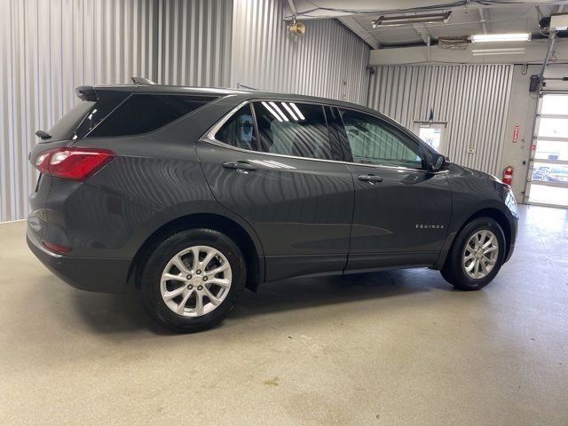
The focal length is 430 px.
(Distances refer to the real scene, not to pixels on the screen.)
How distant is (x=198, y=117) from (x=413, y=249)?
1.98 meters

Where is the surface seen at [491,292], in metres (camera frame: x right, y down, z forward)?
(1.89, 0.72, 3.96)

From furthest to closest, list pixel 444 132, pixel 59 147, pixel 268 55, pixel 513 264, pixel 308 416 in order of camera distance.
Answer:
pixel 444 132, pixel 268 55, pixel 513 264, pixel 59 147, pixel 308 416

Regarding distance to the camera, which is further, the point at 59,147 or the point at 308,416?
the point at 59,147

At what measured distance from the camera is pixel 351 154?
10.5ft

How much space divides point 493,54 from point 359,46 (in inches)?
147

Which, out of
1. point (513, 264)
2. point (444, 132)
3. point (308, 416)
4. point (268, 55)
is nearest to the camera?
point (308, 416)

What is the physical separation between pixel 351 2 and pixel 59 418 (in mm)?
7872

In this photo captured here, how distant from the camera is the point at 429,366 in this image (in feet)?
8.30

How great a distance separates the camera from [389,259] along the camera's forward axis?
3412 mm

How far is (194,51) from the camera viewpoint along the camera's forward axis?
7027 mm

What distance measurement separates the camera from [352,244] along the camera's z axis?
318 cm

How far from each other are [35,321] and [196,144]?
1575mm

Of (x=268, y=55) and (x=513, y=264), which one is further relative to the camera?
(x=268, y=55)

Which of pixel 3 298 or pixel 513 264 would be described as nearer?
pixel 3 298

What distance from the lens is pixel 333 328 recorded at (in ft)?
9.77

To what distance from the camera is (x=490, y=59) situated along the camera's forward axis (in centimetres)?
1240

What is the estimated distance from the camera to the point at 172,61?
7.09 metres

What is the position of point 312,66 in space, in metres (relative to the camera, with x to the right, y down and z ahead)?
(0.64, -3.28, 9.71)

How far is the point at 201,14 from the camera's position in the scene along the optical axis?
6887 mm

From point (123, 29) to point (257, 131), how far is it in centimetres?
487

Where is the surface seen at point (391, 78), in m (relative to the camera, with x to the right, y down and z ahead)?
(3.43, -4.28, 13.82)

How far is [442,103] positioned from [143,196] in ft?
41.9
